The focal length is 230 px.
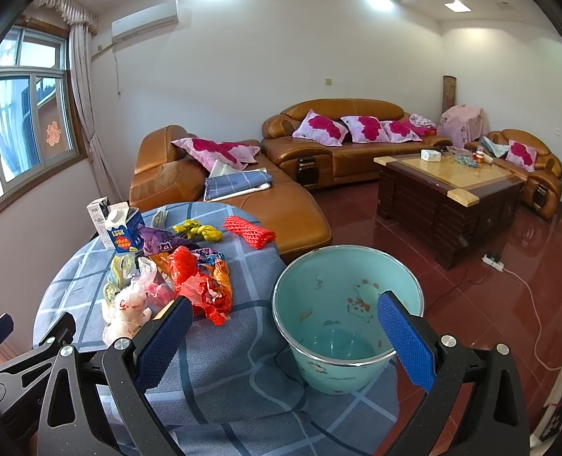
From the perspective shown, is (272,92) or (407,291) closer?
(407,291)

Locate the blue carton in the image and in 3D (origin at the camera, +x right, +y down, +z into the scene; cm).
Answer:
(121, 233), at (-36.3, 1.1, 42.9)

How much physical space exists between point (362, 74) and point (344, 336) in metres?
3.315

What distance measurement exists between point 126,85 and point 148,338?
2.992m

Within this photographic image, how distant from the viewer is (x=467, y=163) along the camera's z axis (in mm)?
1235

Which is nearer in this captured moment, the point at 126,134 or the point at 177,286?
the point at 177,286

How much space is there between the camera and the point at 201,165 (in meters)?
1.478

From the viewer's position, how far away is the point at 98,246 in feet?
1.570

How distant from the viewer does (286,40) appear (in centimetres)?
209.5

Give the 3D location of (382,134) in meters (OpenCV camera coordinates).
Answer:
(1.117, -1.039, 2.194)

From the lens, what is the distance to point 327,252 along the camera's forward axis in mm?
390

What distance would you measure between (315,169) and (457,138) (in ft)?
8.592

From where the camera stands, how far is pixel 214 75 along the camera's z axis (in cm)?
210.6

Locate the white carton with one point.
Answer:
[97,215]

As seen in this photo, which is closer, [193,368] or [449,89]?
[193,368]

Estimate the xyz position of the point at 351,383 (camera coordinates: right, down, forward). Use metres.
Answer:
(0.110, 0.242, 0.282)

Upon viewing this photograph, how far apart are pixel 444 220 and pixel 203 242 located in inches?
46.50

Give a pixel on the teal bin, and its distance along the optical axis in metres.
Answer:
(346, 318), 0.459 metres

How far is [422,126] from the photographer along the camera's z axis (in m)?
2.255

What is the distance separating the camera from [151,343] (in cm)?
6.8
